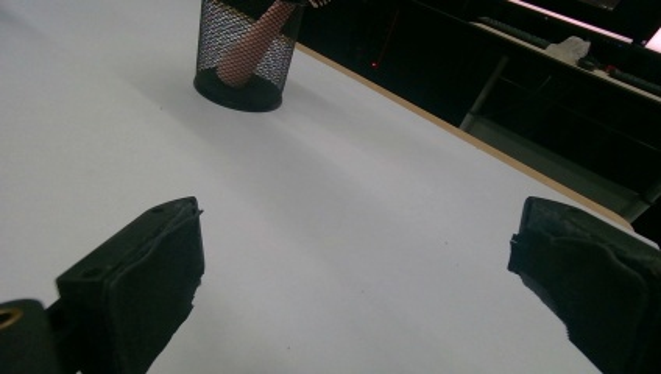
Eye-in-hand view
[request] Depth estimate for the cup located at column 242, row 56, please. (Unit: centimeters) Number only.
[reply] 27.4
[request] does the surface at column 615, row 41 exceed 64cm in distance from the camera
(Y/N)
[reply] Y.
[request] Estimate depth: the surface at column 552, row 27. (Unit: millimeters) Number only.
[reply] 1357
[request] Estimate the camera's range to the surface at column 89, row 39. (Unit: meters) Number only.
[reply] 0.316
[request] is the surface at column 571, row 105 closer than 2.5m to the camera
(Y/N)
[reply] Y.
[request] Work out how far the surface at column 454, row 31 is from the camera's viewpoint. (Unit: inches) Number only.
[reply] 40.7
